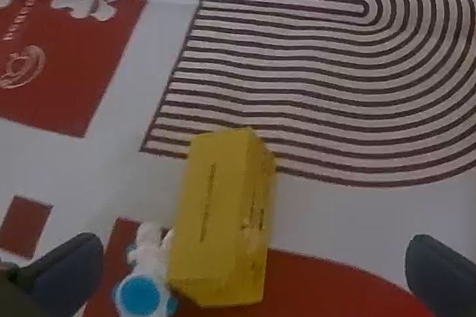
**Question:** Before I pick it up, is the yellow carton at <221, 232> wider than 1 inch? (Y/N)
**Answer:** Y

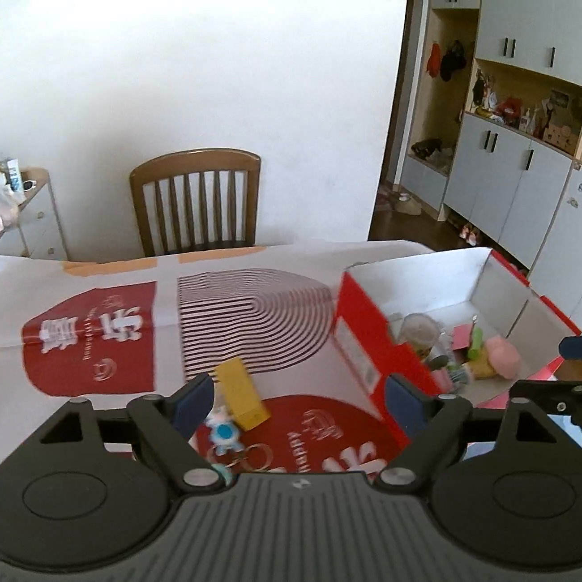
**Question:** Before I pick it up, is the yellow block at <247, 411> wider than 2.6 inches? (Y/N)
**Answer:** N

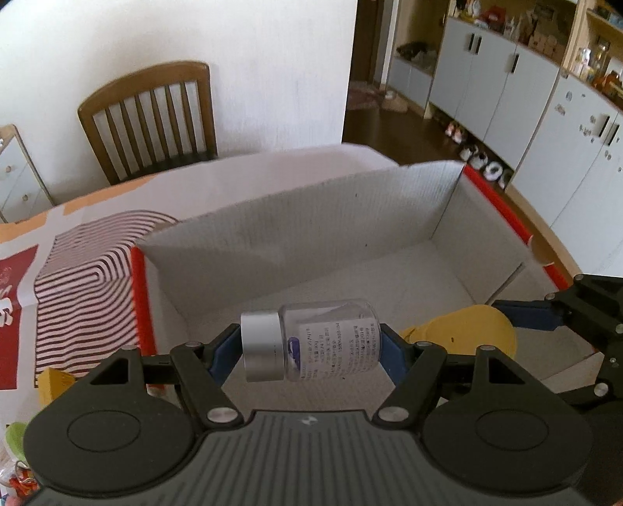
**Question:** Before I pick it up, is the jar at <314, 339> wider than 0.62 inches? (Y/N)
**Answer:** Y

